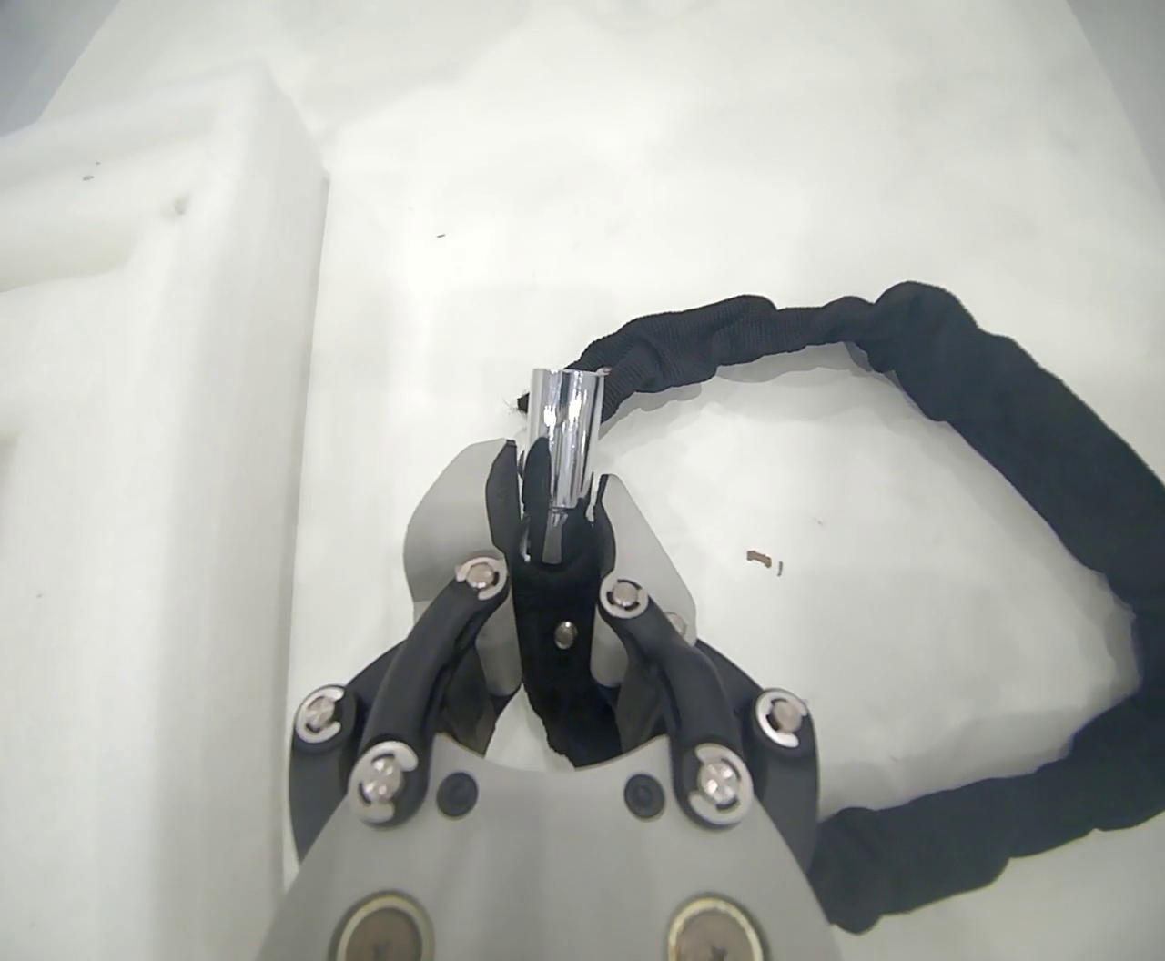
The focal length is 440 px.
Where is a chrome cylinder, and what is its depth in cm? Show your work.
Position in the image: (564, 399)
Edges: (549, 563), (568, 370)
Span in pixels = sqrt((568 - 549)^2 + (563 - 370)^2) = 194 px
Actual span: about 5.0 cm
Depth = focal length * actual span / span in pixels = 440 * 5.0 / 194 = 11.3 cm
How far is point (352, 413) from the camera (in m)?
0.149
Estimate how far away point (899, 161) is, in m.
0.172
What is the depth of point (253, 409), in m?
0.130
